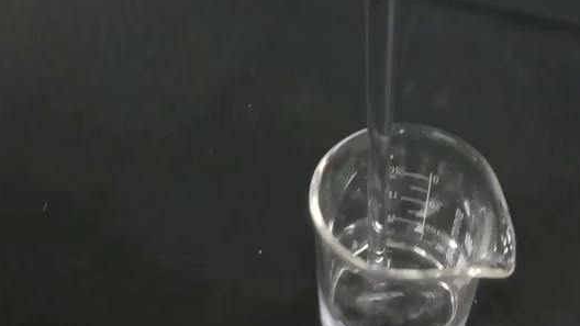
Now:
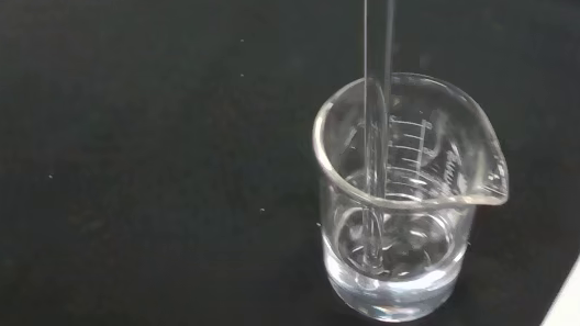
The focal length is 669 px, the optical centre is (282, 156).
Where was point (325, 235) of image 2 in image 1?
[320, 289]
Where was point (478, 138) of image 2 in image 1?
[486, 200]
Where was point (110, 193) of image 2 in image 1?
[104, 226]
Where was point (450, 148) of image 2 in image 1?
[458, 206]
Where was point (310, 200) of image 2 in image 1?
[310, 245]
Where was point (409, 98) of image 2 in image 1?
[414, 149]
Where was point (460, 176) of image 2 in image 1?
[467, 235]
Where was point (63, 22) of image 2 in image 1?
[71, 42]
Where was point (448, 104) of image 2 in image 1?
[457, 161]
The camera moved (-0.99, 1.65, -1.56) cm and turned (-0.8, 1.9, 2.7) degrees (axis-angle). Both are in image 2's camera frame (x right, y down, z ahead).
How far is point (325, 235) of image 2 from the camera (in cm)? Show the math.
Same point in image 1: (320, 289)
Lens distortion: small
Corrected for the turn = (320, 289) rotated by (0.8, -1.9, -2.7) degrees = (304, 278)
Shift in y = 278 - 235 = 43 px
Pixels from centre = 278 - 156 = 122 px
Depth = (focal length * move down - pixels from centre * move ahead) / shift = (669 * 1.65 - 122 * (-1.56)) / 43 = (1103.85 - (-190.32)) / 43 = 1294.17 / 43 = 30.1 cm
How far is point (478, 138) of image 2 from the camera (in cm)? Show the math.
Same point in image 1: (486, 200)
Lens distortion: small
Corrected for the turn = (486, 200) rotated by (0.8, -1.9, -2.7) degrees = (463, 181)
Shift in y = 181 - 138 = 43 px
Pixels from centre = 181 - 156 = 25 px
Depth = (focal length * move down - pixels from centre * move ahead) / shift = (669 * 1.65 - 25 * (-1.56)) / 43 = (1103.85 - (-39)) / 43 = 1142.85 / 43 = 26.6 cm
